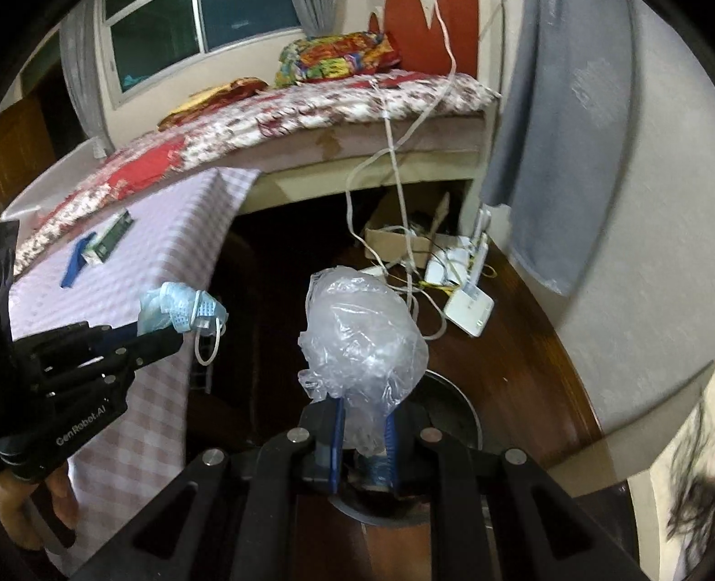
[request] Depth reading at pixel [317, 545] (inches)? Reply in plain English.
[reply] It's roughly 15.1in from the lens.
[request] Would you say pixel [498, 393] lies more than 10in from where the camera is?
[reply] yes
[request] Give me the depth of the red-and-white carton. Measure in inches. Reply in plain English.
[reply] The camera can't see the red-and-white carton from here.
[request] Where along the depth axis is the bin, counting from the camera (inches)? Reply in plain English.
[reply] Depth: 14.9in.
